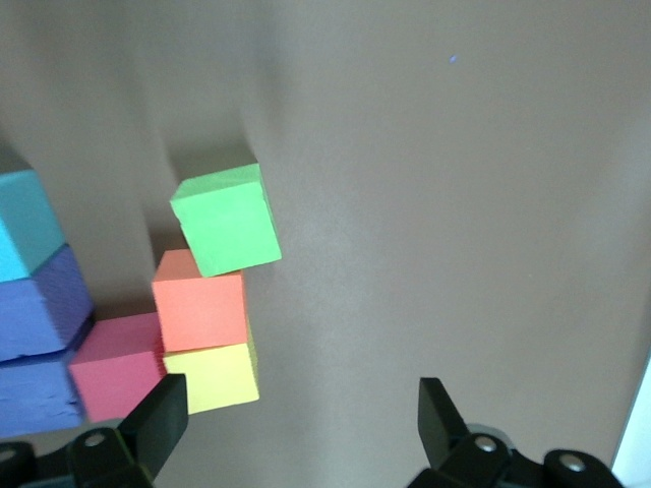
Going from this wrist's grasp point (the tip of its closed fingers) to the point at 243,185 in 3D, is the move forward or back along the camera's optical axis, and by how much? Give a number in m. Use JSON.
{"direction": "forward", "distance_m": 0.086}

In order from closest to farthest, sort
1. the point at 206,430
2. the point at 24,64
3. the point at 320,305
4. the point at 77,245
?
the point at 24,64, the point at 77,245, the point at 320,305, the point at 206,430

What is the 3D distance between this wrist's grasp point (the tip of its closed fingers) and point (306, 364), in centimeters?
23.4

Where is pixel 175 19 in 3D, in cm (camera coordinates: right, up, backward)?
(-10.4, 15.5, -26.4)

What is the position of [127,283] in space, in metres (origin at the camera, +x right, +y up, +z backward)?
(-0.168, -0.029, -0.327)

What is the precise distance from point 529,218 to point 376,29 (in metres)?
0.22

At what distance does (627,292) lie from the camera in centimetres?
43.8

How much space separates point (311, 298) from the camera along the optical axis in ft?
1.20

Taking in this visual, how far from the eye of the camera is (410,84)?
12.19 inches

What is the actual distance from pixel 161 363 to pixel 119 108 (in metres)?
0.19

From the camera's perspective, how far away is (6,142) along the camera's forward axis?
27.2 cm

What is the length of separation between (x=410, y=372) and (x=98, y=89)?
0.38 meters

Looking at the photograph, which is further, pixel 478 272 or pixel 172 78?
pixel 478 272

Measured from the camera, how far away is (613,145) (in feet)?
1.20

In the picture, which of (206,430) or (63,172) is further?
(206,430)

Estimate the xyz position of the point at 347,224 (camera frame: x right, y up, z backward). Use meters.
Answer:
(0.016, 0.021, -0.344)

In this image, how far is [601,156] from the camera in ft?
1.20

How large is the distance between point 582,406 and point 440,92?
0.44 meters

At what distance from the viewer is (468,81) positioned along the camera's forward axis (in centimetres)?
31.7

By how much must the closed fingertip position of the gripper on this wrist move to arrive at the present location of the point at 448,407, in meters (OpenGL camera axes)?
(0.049, 0.011, 0.038)

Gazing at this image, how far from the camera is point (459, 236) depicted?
36.9cm

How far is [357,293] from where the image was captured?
1.219 feet

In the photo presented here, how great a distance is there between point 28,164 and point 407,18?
11.63 inches

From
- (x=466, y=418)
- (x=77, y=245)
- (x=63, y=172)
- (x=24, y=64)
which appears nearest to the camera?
(x=24, y=64)

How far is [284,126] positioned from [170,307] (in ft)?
0.52

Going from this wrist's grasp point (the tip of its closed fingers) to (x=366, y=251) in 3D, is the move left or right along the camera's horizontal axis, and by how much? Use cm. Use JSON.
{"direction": "right", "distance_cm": 4.5}

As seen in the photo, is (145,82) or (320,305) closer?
(145,82)
